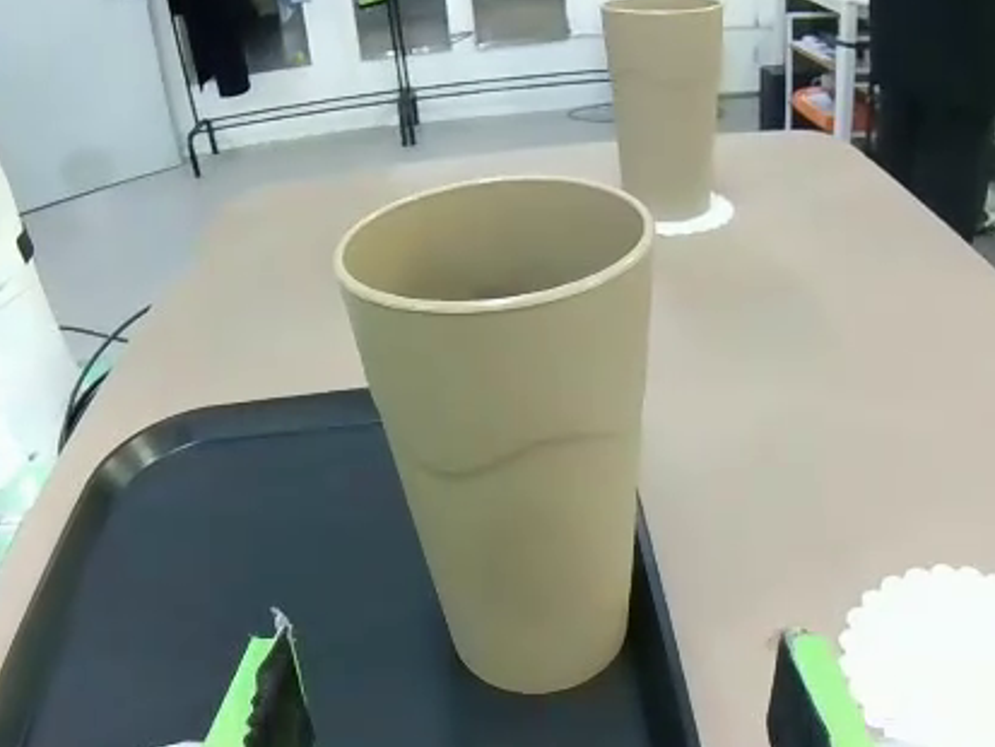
narrower than 0.05 m, the cup @ (495,389)?

No.

What's the z-distance of the cup @ (495,389) from the camera (m)? Roughly is fine.

~0.21 m.

Check the length of the cup @ (495,389). Give it in m. Roughly is fine.

~0.17 m.

